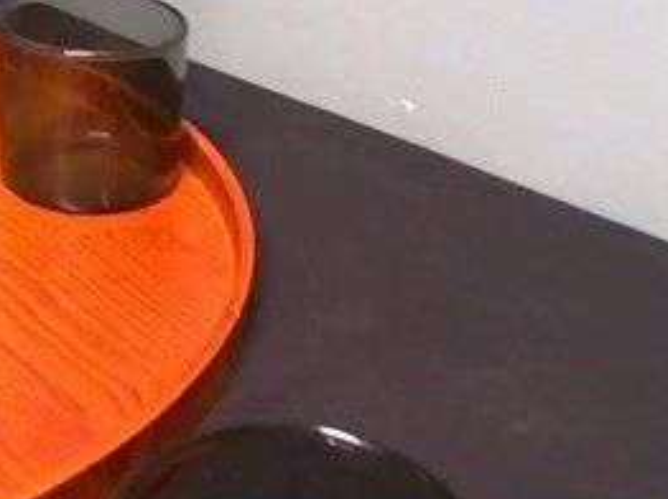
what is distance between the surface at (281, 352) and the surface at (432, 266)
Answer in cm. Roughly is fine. 8 cm
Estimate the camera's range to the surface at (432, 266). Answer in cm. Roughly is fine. 37 cm
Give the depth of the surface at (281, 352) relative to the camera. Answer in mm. 308 mm
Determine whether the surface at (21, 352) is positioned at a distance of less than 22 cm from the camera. No
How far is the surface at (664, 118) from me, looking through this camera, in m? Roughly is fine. 0.41 m
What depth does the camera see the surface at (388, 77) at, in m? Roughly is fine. 0.47 m
